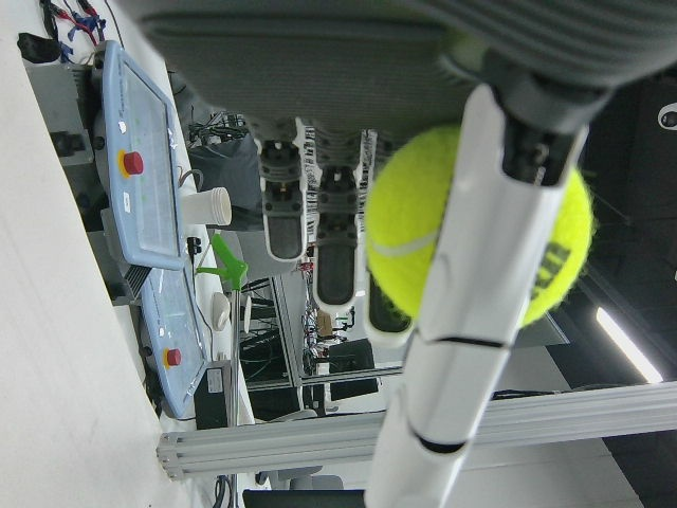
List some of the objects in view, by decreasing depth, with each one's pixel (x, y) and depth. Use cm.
green plastic clamp: [234, 271], 119.8 cm
white paper cup: [213, 206], 99.8 cm

